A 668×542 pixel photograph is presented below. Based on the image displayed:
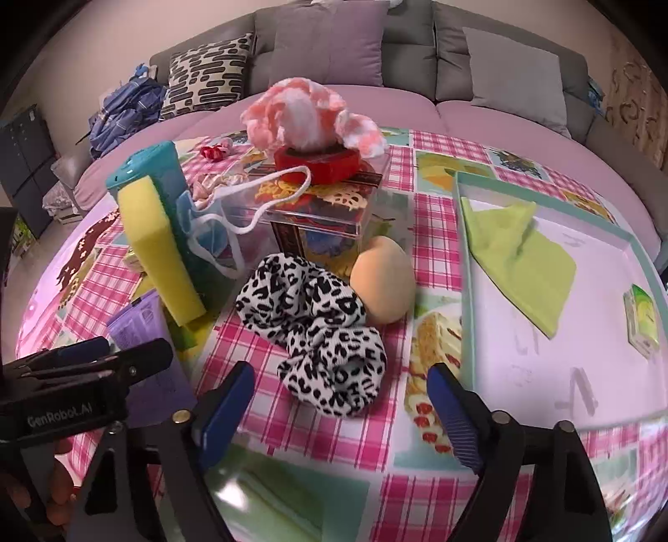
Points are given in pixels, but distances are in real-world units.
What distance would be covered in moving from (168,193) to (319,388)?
0.886 feet

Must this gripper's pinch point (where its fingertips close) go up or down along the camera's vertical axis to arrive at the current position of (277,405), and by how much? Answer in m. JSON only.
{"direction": "down", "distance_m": 0.027}

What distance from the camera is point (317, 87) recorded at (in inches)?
4.57

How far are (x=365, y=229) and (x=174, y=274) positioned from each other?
0.12 meters

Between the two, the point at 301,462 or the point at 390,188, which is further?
the point at 390,188

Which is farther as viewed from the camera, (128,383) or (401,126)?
(401,126)

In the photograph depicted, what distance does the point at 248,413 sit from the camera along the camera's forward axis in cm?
13.0

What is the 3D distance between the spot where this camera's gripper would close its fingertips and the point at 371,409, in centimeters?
3.2

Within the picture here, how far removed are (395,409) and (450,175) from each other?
0.27 m

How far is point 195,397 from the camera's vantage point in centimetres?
13.4

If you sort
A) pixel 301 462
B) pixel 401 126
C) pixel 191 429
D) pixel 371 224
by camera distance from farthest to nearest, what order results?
pixel 401 126, pixel 371 224, pixel 301 462, pixel 191 429

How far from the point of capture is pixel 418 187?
252mm

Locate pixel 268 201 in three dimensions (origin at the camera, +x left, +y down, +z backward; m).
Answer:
(0.043, -0.057, -0.148)

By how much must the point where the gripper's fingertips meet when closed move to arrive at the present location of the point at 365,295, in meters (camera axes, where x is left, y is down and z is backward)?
(-0.013, -0.036, -0.005)

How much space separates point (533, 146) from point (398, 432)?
660 mm

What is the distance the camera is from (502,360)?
136mm

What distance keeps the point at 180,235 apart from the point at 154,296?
7.1 cm

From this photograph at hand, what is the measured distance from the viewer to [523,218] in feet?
0.64

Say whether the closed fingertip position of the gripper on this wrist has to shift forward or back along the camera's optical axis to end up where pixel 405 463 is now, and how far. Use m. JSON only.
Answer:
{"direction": "back", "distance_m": 0.019}

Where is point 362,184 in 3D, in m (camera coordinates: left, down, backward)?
(-0.015, -0.069, -0.150)

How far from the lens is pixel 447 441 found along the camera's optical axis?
0.12 metres

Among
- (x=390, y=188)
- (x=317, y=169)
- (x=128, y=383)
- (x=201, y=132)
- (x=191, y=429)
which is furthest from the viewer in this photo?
(x=201, y=132)

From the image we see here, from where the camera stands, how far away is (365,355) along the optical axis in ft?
0.39

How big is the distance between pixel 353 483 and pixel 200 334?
13.8 centimetres

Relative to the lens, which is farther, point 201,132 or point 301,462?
point 201,132

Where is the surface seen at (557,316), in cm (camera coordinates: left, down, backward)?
(-17.0, 1.7, -14.5)

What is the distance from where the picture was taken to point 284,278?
13.2 cm
